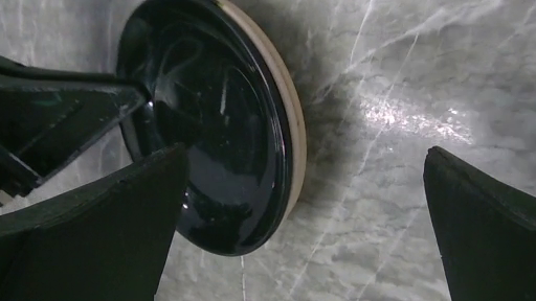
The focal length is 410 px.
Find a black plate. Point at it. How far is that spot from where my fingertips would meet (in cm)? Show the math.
Where the fingertips would meet: pixel (303, 155), depth ~ 14.9 cm
Black plate: pixel (216, 100), depth ~ 23.1 cm
Ahead = object depth - fingertip depth = 23.1 - 14.9 = 8.2 cm
Right of the fingertips ~ -5.2 cm
Down from the fingertips ~ -2.1 cm
Total distance = sqrt(ahead**2 + right**2 + down**2) = sqrt(8.2**2 + (-5.2)**2 + (-2.1)**2) = 9.9 cm
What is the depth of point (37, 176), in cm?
25.4
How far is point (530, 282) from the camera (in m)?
0.074
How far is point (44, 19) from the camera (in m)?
0.353
